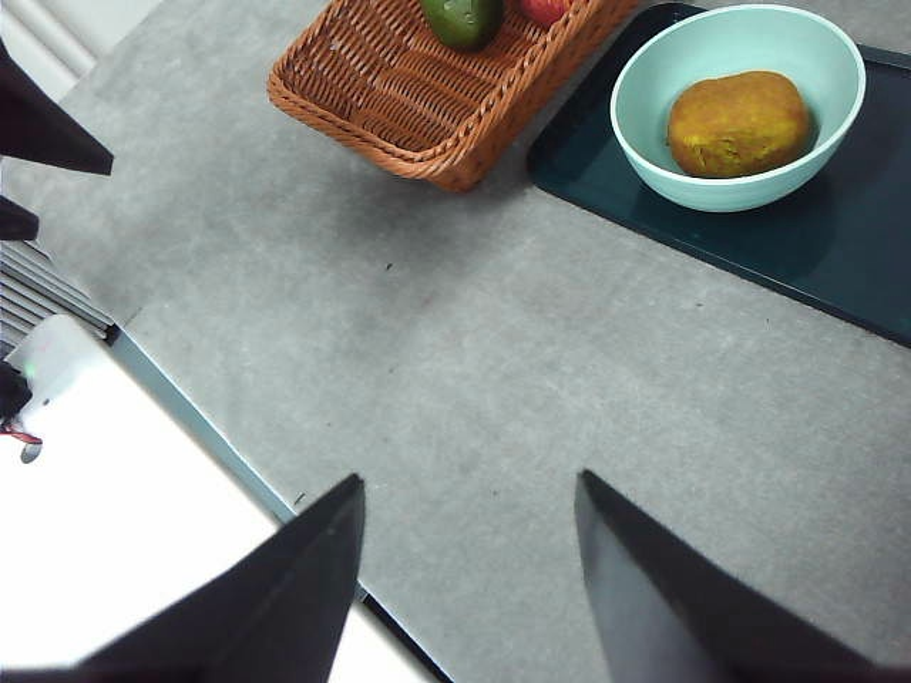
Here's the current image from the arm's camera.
Which side of centre, left or right, is the only one the part of the teal bowl at (726, 192) is present in?
Right

Using clock directions with 12 straight ahead, is the dull orange-brown fruit nearer 9 o'clock or 3 o'clock for someone behind the camera facing the same way?
3 o'clock

Is a right pan the correct fix for the dull orange-brown fruit being off-centre?
Yes

